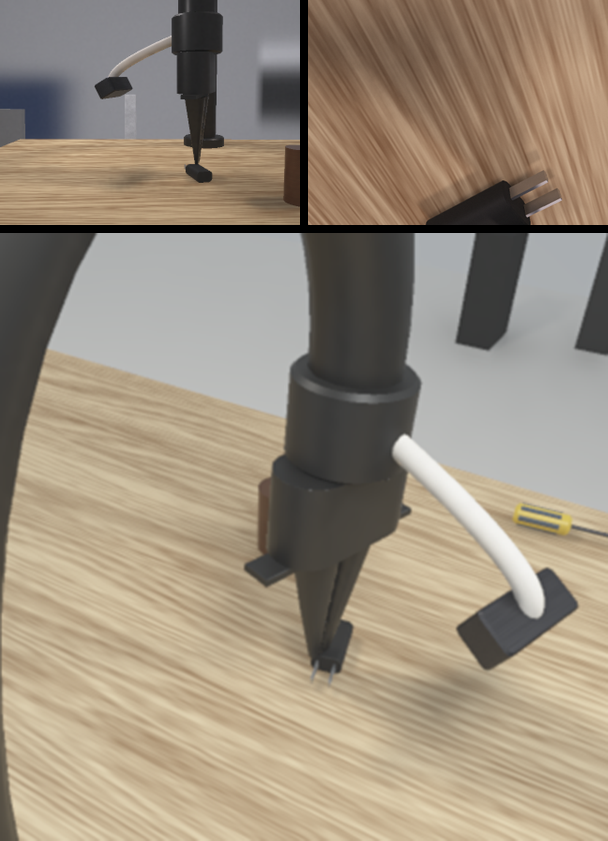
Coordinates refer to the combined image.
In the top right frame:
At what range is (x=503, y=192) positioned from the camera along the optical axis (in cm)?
14.3

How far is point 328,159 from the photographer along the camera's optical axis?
15.0cm

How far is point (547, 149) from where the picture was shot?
14.4cm

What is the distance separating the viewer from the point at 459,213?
5.94 inches

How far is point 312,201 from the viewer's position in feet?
0.533

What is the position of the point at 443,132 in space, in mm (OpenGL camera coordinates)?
(-6, -8, -141)

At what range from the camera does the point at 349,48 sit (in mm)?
123

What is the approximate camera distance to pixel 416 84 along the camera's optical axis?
13.0 centimetres

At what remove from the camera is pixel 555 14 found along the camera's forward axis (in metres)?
0.114

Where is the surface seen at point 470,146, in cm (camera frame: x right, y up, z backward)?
(0.6, -1.5, -14.4)

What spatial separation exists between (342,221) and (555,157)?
4.21 inches

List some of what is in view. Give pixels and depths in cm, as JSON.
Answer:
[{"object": "plug", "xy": [485, 219], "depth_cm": 14.4}]
